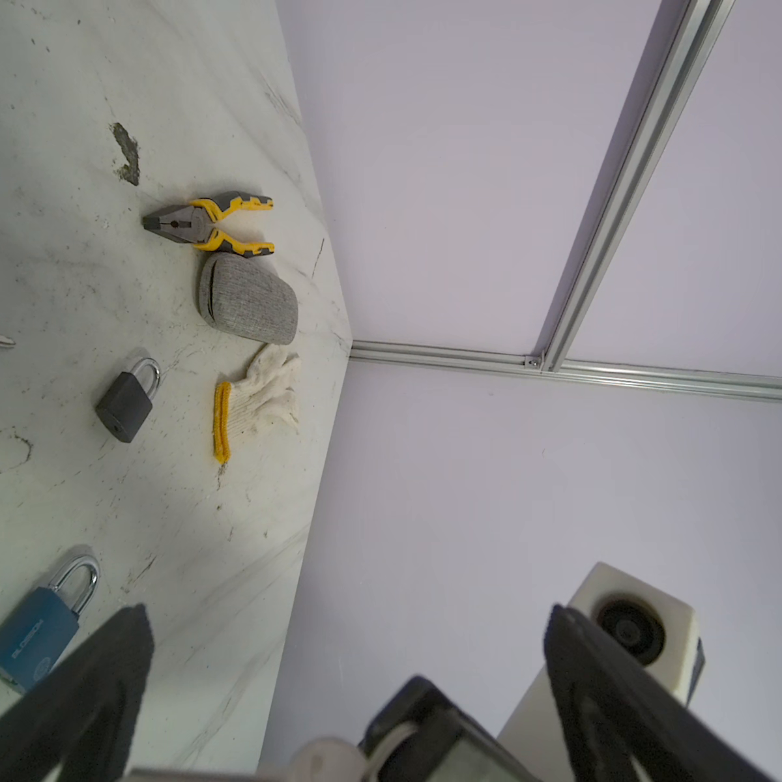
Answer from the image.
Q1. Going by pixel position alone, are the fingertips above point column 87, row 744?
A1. yes

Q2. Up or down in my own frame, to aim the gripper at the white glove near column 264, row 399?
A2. down

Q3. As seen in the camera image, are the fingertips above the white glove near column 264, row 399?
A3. no

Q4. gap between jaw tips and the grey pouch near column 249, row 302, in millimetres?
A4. 300

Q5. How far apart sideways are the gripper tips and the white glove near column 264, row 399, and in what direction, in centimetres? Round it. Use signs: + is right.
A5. -9

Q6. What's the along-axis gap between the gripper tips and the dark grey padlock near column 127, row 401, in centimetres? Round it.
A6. 18

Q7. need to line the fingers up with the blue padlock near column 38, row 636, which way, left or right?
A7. left

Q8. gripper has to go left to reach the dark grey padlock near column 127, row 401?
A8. yes

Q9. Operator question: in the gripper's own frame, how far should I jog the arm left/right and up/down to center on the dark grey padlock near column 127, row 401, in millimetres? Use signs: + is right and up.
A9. -135, -41

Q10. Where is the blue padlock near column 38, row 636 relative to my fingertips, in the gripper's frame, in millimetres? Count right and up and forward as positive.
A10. -156, -116, 85

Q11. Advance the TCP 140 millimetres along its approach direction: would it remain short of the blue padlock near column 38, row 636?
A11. no

